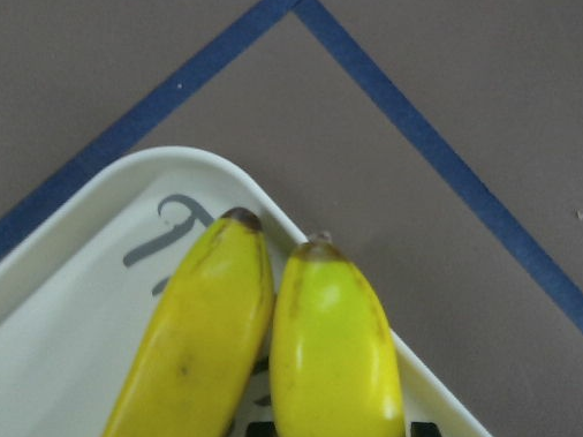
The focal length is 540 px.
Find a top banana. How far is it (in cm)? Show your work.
Location: (204, 336)
Opposite edges: (153, 315), (254, 357)
Apparent size = sqrt((254 - 153)^2 + (357 - 315)^2) = 109 px
Real size: about 2.9 cm
Depth = focal length * real size / apparent size = 540 * 2.9 / 109 = 14.4 cm
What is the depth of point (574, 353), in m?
0.184
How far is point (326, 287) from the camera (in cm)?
13.9
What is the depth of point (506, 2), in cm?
19.6
